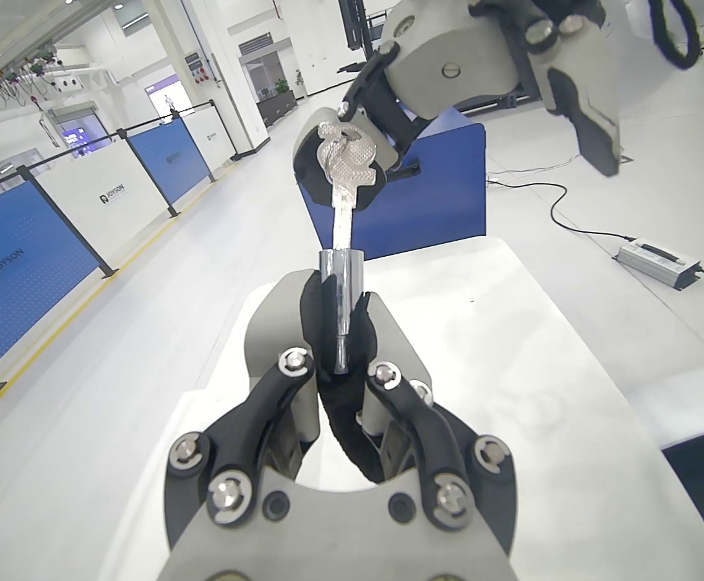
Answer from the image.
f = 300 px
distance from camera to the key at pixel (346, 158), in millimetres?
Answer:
approx. 139 mm
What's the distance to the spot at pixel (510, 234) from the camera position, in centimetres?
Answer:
approx. 170.4 cm
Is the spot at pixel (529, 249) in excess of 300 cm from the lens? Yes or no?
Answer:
no
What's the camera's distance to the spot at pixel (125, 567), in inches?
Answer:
approx. 11.0 in
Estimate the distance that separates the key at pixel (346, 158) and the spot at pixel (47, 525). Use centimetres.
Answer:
approx. 179.1 cm
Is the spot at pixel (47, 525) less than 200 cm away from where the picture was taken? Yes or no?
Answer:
yes
